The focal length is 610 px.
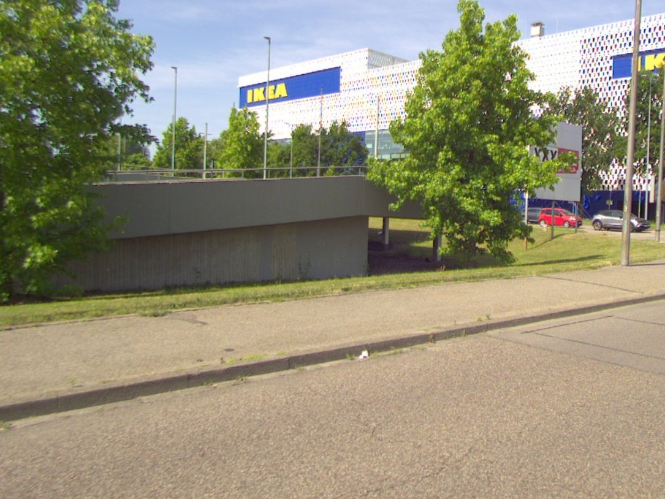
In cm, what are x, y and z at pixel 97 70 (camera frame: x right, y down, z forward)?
(-396, -294, 1065)

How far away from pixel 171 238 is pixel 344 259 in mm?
6151

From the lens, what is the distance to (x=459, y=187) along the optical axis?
61.4ft

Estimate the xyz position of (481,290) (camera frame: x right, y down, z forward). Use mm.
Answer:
(2555, 676, 10254)

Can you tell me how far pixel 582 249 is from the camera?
27660mm

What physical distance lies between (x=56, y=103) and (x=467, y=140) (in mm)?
11512

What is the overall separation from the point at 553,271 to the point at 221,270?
364 inches

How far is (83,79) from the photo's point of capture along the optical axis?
1063 cm

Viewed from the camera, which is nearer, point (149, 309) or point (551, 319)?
point (149, 309)

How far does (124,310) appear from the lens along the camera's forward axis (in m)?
7.78

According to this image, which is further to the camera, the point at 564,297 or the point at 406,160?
the point at 406,160

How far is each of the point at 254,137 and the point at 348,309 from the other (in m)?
55.9

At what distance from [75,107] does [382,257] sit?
2158 cm

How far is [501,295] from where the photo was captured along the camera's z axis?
32.1 feet

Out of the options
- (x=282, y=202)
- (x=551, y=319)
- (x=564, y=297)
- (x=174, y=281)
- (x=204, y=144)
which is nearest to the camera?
(x=551, y=319)

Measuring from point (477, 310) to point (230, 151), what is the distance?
187ft

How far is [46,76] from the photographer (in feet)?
33.5

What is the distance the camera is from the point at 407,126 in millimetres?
18399

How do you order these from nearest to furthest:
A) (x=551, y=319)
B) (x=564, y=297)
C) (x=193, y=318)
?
(x=193, y=318) → (x=551, y=319) → (x=564, y=297)

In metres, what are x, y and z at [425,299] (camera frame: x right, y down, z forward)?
(1.42, 0.73, 9.19)

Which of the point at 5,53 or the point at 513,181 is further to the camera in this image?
the point at 513,181

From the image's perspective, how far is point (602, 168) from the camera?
236ft

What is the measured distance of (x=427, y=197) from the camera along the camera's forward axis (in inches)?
732
